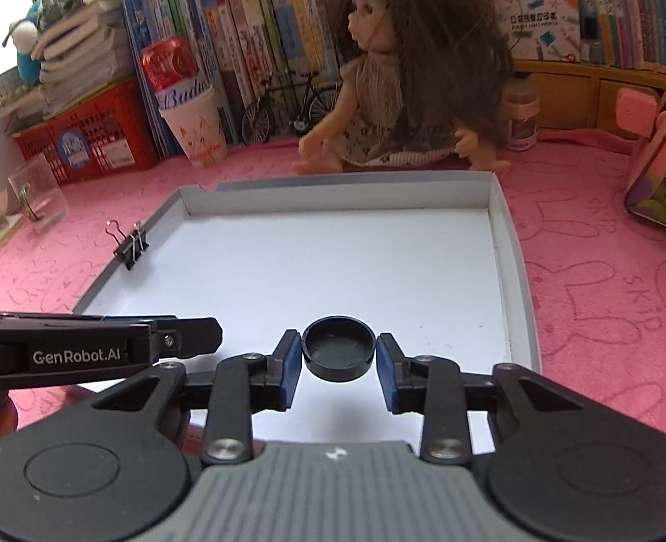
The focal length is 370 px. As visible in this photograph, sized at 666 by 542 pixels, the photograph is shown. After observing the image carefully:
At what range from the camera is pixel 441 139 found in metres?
0.338

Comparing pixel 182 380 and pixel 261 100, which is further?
pixel 261 100

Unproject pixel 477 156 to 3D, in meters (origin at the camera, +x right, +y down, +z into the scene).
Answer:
(0.133, -0.105, 0.321)

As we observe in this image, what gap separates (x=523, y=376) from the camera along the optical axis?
0.266 ft

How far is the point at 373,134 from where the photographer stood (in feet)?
1.268

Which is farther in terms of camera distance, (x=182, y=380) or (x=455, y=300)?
(x=455, y=300)

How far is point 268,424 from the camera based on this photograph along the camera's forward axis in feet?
0.628

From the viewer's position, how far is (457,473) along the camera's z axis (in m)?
0.051

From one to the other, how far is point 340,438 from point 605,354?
159mm

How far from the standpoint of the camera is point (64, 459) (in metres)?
0.046

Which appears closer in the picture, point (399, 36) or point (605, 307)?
point (605, 307)

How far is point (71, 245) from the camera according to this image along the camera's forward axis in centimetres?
39.5

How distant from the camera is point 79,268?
1.146 ft

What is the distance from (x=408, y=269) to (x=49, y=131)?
69.2 cm

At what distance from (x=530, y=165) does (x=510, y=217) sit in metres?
0.156

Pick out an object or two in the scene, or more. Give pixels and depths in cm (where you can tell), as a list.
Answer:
- black round cap (339, 348): 15.4 cm
- glass (37, 199)

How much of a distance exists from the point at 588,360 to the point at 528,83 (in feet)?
1.022

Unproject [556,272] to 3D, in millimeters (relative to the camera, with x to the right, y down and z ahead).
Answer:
(155, 3, 232)
